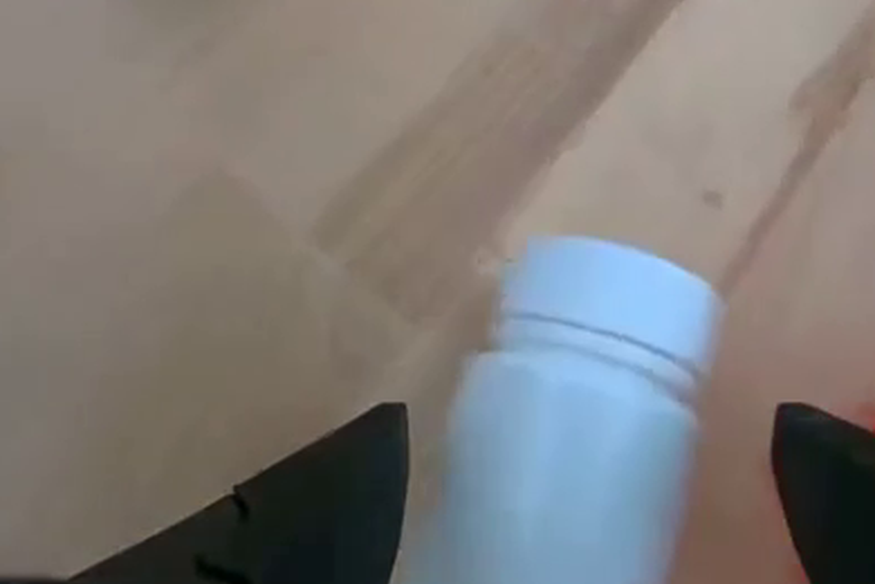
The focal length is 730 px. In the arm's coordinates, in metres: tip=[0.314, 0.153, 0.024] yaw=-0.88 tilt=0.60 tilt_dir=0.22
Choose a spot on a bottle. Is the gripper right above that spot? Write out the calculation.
Bottle: at (541, 553)
Where the gripper would land: (587, 432)
Gap right in the picture ≈ -0.007 m
Gap up in the picture ≈ -0.018 m
Picture right, in the arm's axes = (cos(yaw), sin(yaw)) = (cos(-0.88), sin(-0.88)) = (0.637, -0.771)
Picture up, in the arm's axes = (-sin(yaw), cos(yaw)) = (0.771, 0.637)
Move = gap right × picture right + gap up × picture up = -0.007 × (0.637, -0.771) + (-0.018) × (0.771, 0.637) = (-0.018, -0.006) m
Target = tip + move = (0.314, 0.153) + (-0.018, -0.006) = (0.296, 0.147) m
Distance to move = √((-0.018)² + (-0.006)²) = 0.019 m
Lined up (within 0.02 m)? 0.019 < 0.02, so yes
